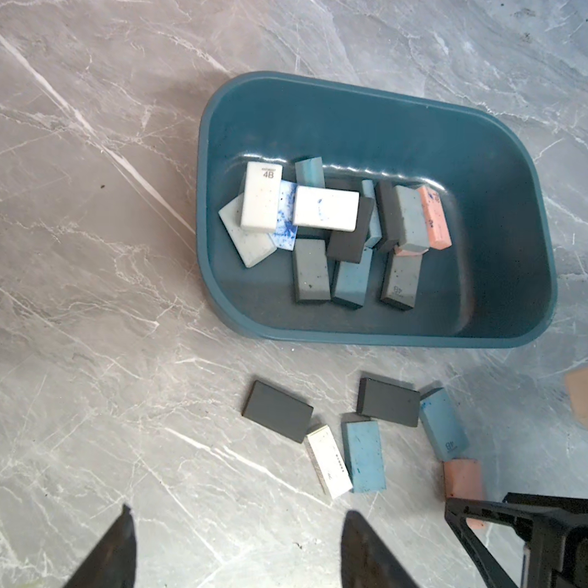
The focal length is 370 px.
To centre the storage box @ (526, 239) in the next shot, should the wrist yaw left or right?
right

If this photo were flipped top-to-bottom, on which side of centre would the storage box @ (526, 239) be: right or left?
right

